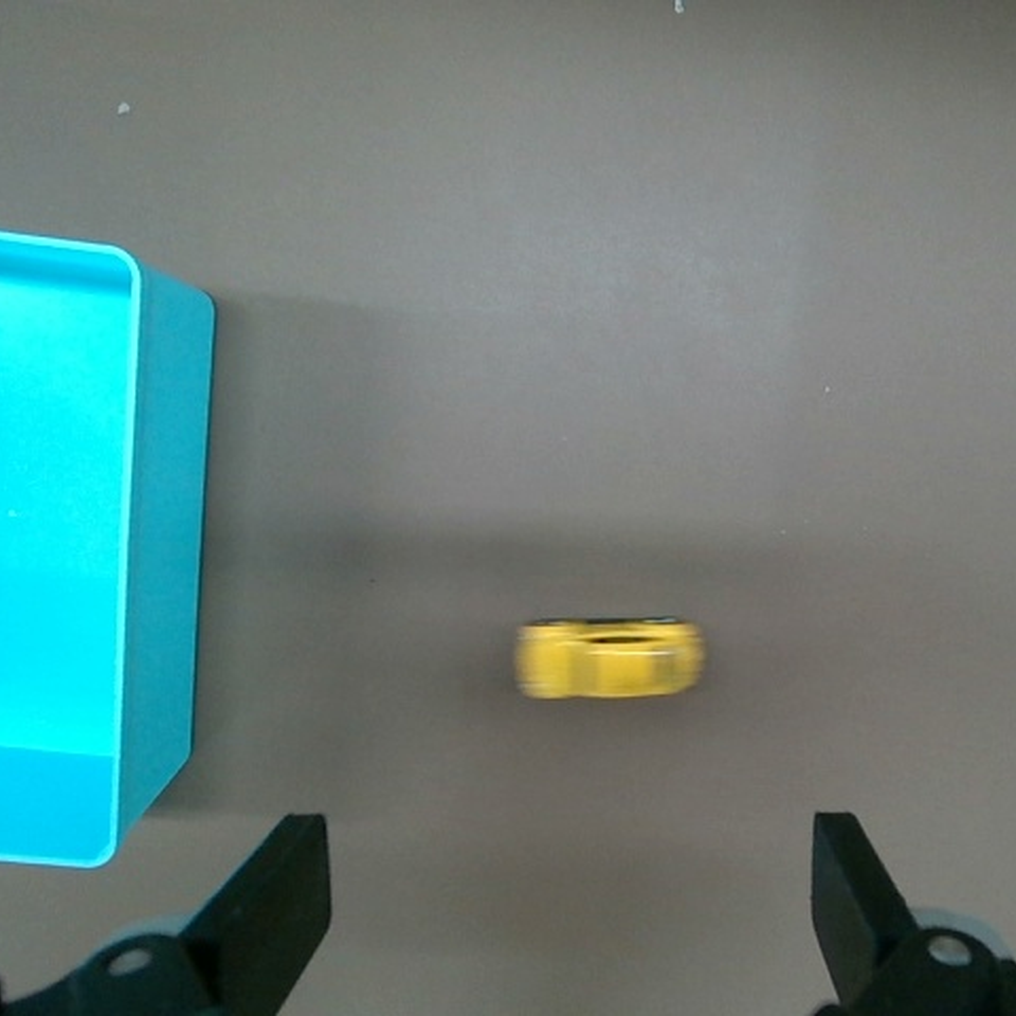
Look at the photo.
check: width of the car < 0.8 inches? True or false? Answer: False.
What is the depth value of the bin? Reply in plain English. Answer: Around 17.9 inches.
I want to know how far the bin seen at (x=170, y=551) is from the car seen at (x=612, y=659). Reply in plain English. Answer: About 10.0 inches apart.
What's the range from the camera to the car? Reply in plain English. Answer: Depth: 18.6 inches.
